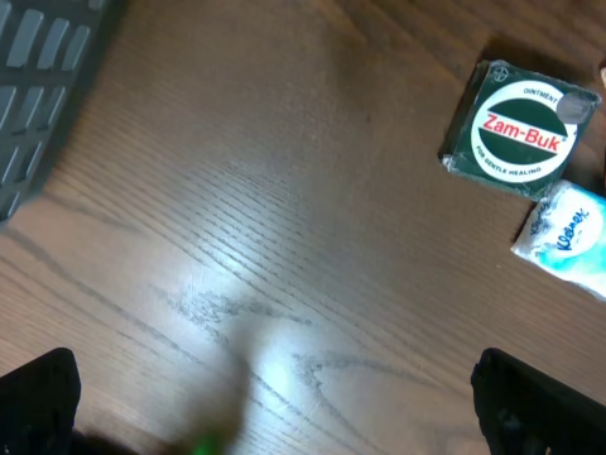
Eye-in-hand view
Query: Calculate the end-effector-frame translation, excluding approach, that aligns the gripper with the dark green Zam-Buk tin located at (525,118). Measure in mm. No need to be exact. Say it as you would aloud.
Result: one hundred forty-two millimetres right; twenty-eight millimetres up
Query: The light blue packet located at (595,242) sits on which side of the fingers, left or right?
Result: right
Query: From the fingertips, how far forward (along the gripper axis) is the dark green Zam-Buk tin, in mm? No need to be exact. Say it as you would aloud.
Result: one hundred sixty millimetres
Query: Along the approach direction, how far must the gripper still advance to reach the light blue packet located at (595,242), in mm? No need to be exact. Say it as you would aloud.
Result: one hundred thirty-five millimetres
